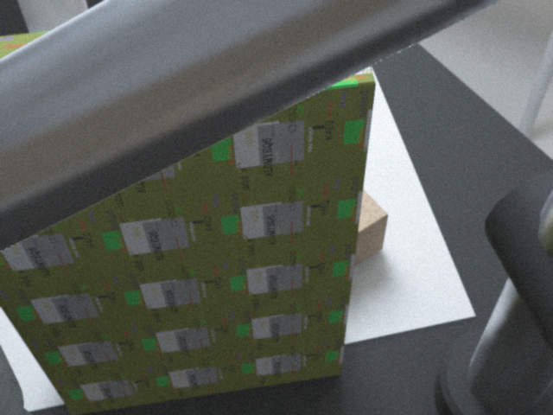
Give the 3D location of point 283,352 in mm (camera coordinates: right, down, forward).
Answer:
(5, 94, 496)

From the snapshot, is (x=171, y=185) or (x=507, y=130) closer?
(x=171, y=185)

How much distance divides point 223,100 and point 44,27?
1.742 ft

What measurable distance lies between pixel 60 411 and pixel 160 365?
100 mm

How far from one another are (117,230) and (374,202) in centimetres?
25.7

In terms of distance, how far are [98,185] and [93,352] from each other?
274 mm

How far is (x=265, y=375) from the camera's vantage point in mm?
522

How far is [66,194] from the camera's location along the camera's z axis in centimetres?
20.4

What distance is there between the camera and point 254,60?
0.185 metres

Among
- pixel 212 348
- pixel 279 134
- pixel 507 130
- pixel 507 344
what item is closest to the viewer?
pixel 279 134

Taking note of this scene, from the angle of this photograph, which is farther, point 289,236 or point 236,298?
point 236,298

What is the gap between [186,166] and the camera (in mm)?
328

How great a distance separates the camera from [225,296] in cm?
42.4

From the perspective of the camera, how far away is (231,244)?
383 mm

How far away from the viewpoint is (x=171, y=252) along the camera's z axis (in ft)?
1.249

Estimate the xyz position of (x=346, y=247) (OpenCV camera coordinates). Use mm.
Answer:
(37, 21, 402)

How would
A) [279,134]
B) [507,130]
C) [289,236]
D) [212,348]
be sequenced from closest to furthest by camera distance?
1. [279,134]
2. [289,236]
3. [212,348]
4. [507,130]

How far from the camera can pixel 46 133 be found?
19.4 centimetres

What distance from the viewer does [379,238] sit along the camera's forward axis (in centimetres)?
58.2

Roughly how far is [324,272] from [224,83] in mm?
244

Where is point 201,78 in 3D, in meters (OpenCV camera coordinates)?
(-0.018, -0.032, 0.187)

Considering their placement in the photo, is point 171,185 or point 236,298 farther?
point 236,298

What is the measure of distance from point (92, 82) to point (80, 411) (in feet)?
1.268
